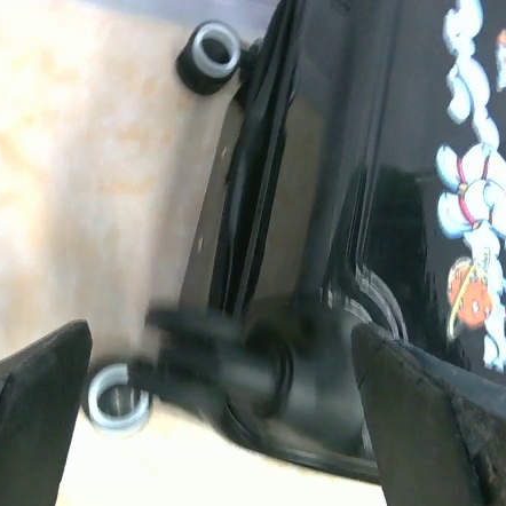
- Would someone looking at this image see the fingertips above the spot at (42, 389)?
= yes
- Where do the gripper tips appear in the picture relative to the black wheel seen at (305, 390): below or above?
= above
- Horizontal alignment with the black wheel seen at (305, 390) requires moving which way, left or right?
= right
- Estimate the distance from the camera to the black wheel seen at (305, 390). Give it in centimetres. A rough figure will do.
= 20
